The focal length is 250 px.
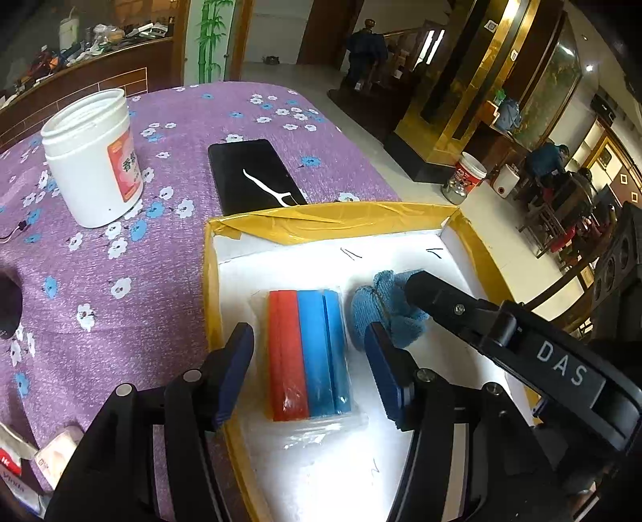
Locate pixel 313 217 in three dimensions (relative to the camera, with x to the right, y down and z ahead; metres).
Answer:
(0.004, -0.033, 0.174)

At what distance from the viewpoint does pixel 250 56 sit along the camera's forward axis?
9.535 feet

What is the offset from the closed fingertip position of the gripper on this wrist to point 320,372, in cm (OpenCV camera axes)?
(0.7, 2.6, -0.2)

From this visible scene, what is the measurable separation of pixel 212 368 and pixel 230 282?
9.0 cm

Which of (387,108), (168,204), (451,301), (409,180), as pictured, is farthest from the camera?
(387,108)

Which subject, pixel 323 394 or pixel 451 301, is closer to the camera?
pixel 451 301

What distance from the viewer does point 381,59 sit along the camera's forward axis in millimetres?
2040

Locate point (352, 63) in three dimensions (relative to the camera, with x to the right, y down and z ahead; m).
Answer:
(0.528, -2.375, 2.200)

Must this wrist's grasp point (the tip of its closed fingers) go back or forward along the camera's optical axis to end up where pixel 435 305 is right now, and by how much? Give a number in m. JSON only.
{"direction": "back", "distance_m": 0.024}

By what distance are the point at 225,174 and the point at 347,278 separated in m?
0.157

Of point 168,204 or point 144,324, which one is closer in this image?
point 144,324

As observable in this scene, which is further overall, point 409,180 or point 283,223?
point 409,180

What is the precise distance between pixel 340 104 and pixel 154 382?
303.3 centimetres

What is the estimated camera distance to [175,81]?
2.237ft

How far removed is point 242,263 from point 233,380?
0.336 ft

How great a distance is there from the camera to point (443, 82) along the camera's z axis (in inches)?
49.22

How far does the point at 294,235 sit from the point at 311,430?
133 millimetres

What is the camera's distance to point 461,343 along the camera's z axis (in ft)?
0.567

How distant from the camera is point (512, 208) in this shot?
2322mm

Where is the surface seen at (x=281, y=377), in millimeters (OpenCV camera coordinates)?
(-15, 62, 124)

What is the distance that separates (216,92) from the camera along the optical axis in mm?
356

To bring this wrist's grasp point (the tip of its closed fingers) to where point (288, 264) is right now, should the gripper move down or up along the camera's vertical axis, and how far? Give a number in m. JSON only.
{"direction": "up", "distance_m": 0.034}

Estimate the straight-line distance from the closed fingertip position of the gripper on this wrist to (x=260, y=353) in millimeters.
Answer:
39

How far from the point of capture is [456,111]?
1.287 metres

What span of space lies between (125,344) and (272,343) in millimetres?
102

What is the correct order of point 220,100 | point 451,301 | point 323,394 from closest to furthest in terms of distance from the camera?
point 451,301 → point 323,394 → point 220,100

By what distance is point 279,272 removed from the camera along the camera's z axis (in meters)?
0.178
